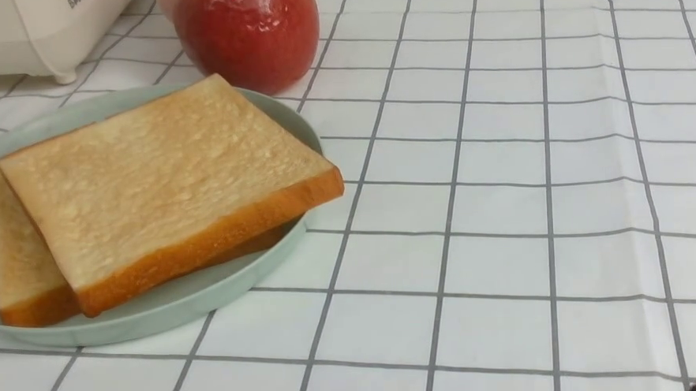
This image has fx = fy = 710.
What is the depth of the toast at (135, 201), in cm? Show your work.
True size ≈ 11.1 cm
Endpoints: (44, 239), (293, 136)
Apparent size = √((293 − 44)² + (239 − 136)²) = 269 px
Distance = focal length × true size ÷ apparent size = 710 × 11.1 ÷ 269 = 29.3 cm
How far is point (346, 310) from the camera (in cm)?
30.0
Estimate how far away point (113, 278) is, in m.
0.277
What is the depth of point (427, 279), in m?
0.310
